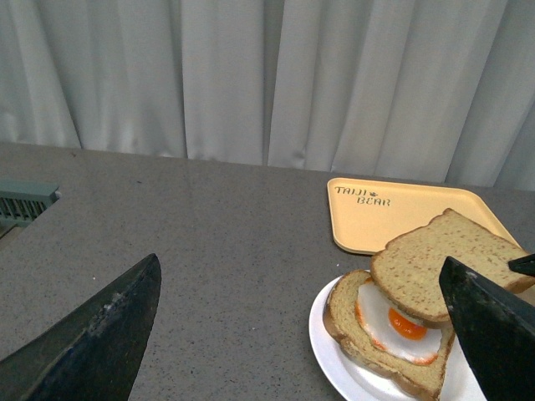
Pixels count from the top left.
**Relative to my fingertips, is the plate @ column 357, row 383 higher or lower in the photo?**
lower

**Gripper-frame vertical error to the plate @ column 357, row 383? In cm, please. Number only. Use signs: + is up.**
-24.8

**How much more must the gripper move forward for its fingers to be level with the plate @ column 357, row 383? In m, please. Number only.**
0.115

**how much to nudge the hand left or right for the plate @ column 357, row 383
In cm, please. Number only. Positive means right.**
7.9

